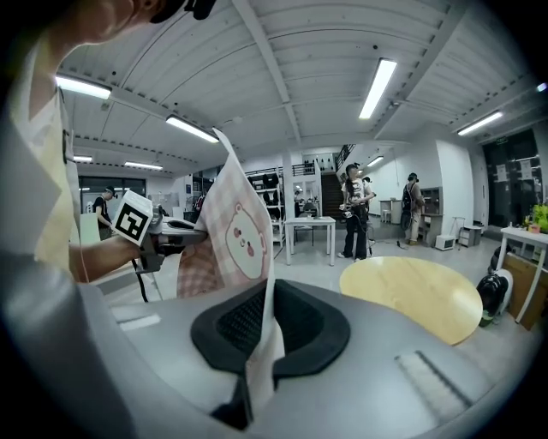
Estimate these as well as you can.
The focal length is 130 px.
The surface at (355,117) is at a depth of 2.14m.
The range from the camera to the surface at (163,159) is 3.29m.
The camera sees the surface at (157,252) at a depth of 0.20m.
